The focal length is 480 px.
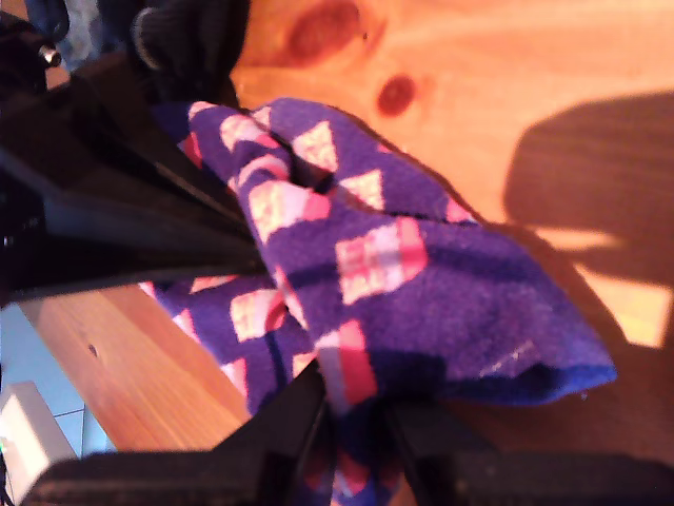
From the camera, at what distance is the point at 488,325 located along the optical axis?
3.67 inches

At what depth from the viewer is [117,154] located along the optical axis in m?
0.155

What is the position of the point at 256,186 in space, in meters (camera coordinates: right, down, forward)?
(-0.024, -0.019, 0.133)

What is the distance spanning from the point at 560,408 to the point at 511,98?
0.072m

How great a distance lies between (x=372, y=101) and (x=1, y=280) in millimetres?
122

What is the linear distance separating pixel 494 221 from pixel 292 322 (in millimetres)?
63

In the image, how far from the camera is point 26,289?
151mm

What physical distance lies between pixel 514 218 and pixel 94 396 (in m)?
0.314

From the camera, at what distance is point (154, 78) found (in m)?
0.194

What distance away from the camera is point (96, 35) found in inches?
8.96

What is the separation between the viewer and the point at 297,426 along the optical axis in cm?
8.6

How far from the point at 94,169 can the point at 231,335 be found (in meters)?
0.063

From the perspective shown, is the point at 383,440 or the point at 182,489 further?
the point at 383,440

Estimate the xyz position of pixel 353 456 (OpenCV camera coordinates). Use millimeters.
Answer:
(2, 42, 98)

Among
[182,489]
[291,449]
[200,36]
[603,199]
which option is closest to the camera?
[182,489]

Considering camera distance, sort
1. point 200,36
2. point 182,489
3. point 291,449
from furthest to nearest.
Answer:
point 200,36, point 291,449, point 182,489

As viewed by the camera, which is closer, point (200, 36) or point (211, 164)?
point (211, 164)

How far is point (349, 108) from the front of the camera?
0.152 m

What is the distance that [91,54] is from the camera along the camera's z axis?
233 mm

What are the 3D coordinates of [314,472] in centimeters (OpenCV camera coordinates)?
(-0.5, 4.0, 8.7)

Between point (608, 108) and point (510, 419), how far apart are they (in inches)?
2.91

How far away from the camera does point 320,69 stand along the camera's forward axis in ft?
0.525

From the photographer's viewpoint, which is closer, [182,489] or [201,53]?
[182,489]
